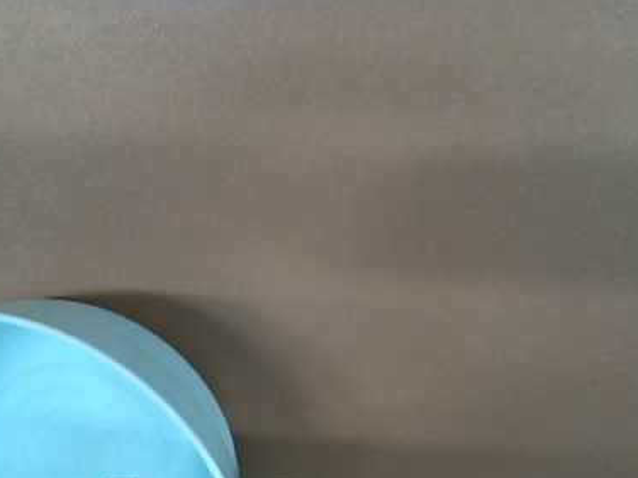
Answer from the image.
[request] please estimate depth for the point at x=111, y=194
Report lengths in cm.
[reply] 16.6 cm
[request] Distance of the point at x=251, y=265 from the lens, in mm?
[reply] 168 mm
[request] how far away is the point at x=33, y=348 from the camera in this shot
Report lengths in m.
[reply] 0.173 m
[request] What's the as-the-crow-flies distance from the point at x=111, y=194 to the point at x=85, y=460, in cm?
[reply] 7.7 cm
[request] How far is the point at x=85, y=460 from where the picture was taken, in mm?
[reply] 178 mm
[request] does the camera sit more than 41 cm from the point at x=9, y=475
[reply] no
